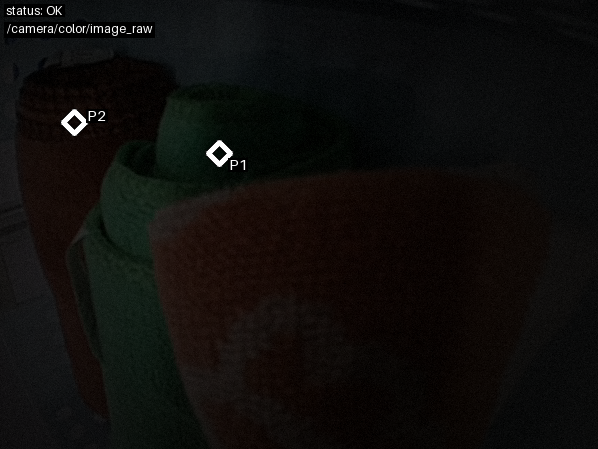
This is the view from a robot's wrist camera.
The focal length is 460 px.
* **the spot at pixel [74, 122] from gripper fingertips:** 11.5 centimeters.
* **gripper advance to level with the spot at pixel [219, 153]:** 1.9 centimeters.
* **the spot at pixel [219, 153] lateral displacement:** 2.7 centimeters to the left.
